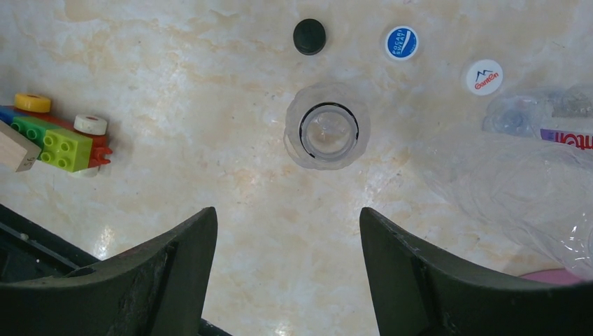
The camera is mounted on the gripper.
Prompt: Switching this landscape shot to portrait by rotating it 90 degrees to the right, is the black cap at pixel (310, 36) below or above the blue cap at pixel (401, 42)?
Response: above

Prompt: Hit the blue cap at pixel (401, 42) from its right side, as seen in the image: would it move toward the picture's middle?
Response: yes

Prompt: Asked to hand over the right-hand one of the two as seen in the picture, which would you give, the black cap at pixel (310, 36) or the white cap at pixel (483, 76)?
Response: the white cap

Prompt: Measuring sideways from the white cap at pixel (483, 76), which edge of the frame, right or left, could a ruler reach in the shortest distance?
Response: right

